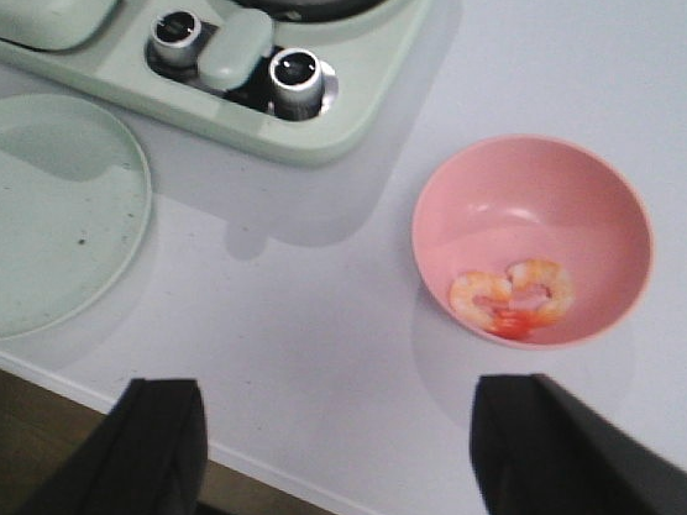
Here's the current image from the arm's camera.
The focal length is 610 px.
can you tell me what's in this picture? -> a pink bowl with shrimp in it sits near a pale green plate and a green stove-like thing with two knobs, with black gripper fingers at the bottom edge.
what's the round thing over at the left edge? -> a pale green plate
Distance from the shrimp seen at <513, 299> to the pink bowl seen at <551, 198>? Answer in centimeters. -> approximately 7.0 cm
The pink bowl seen at <551, 198> closer than 100 cm to the lens? -> yes
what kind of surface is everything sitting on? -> it's all on a plain white tabletop.
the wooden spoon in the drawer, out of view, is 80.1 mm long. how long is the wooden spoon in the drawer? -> 80.1 mm
